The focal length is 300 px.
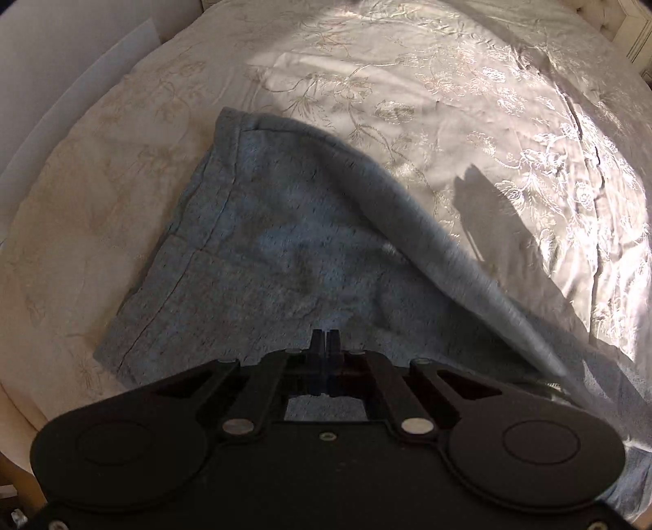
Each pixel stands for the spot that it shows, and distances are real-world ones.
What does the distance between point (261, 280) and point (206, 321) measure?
6.4cm

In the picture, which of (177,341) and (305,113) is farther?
(305,113)

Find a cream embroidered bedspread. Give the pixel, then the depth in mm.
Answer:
(408,90), 396 mm

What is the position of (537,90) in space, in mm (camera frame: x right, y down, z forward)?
(455, -385, 463)

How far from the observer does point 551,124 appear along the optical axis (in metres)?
0.41

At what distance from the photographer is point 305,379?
9.7 cm

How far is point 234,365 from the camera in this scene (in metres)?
0.09

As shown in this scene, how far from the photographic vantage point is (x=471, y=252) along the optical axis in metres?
0.31

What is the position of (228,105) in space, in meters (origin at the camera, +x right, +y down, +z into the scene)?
(-0.139, -0.221, 0.358)

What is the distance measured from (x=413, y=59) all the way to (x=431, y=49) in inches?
3.26

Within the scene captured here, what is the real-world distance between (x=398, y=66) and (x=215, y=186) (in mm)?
367

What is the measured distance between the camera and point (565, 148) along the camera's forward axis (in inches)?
15.48

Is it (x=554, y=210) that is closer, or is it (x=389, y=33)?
(x=554, y=210)

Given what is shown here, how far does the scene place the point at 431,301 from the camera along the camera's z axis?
26.3 cm

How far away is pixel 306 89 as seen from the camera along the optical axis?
1.235 ft

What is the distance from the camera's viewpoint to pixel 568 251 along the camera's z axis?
12.75 inches

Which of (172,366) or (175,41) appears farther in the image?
(175,41)

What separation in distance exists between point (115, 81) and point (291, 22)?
1.242 ft
